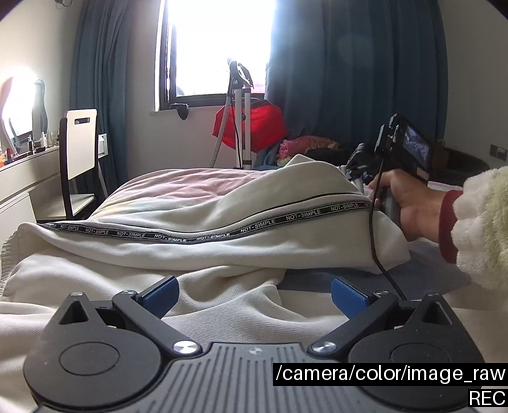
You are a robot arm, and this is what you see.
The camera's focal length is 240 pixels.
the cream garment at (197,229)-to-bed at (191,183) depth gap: 22 centimetres.
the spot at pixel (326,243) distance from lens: 25 centimetres.
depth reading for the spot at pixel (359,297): 10 centimetres.
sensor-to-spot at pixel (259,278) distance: 22 centimetres.
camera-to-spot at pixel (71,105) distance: 126 centimetres.
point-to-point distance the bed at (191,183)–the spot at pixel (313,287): 39 centimetres.
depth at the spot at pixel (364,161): 34 centimetres.
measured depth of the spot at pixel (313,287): 23 centimetres.
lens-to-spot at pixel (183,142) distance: 158 centimetres.
